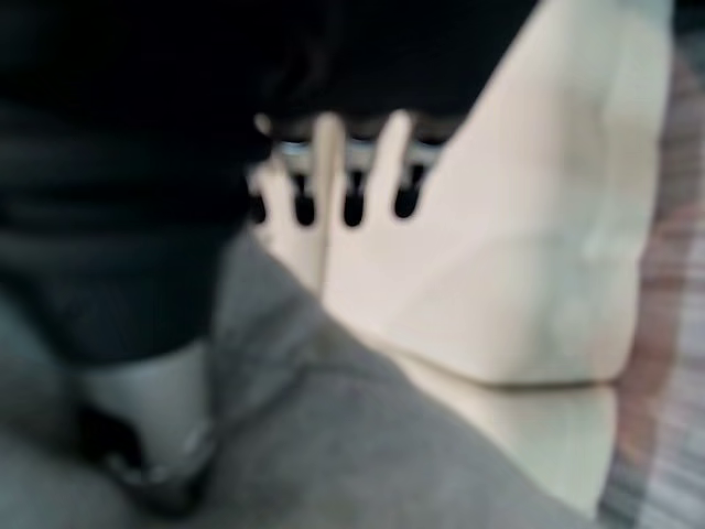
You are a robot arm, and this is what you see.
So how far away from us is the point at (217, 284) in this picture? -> approx. 7.0 cm
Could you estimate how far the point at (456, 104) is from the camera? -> approx. 7.3 cm
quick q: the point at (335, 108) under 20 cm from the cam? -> yes
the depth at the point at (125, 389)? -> approx. 6.8 cm
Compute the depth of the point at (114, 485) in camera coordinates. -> approx. 7.7 cm
